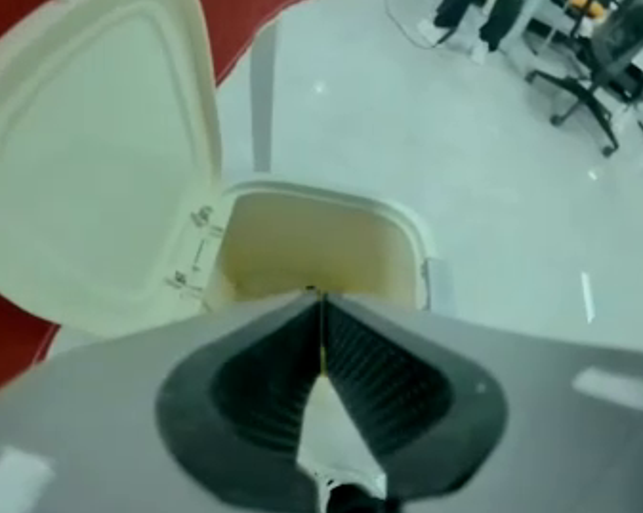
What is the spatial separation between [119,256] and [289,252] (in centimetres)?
24.5

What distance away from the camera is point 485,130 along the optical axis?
1.00m

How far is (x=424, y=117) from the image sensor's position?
962 mm

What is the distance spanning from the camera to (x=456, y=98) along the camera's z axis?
3.433 feet

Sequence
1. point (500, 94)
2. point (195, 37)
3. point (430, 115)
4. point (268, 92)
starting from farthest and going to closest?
point (500, 94), point (430, 115), point (268, 92), point (195, 37)

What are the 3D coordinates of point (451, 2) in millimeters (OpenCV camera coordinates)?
(673, -1180, 962)

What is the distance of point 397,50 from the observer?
1110 millimetres

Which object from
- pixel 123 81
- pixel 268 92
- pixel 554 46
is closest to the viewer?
pixel 123 81

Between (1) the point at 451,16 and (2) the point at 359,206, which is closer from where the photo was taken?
(2) the point at 359,206

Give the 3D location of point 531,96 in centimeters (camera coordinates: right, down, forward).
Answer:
(115.8, -76.7, 117.9)

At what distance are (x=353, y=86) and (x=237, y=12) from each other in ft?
2.98

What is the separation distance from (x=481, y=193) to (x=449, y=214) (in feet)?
0.58

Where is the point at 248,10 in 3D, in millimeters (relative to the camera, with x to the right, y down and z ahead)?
(-72, -228, 200)

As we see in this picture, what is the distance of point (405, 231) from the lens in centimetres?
32.4

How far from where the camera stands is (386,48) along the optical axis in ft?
3.62

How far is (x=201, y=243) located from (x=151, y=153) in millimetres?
127

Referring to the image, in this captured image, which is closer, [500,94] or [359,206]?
[359,206]

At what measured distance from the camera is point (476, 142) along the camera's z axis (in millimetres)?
967

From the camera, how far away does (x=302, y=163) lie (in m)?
0.80

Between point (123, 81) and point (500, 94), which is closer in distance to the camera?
point (123, 81)

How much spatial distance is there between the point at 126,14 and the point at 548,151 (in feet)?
4.88

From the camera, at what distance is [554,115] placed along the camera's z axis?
110.3cm
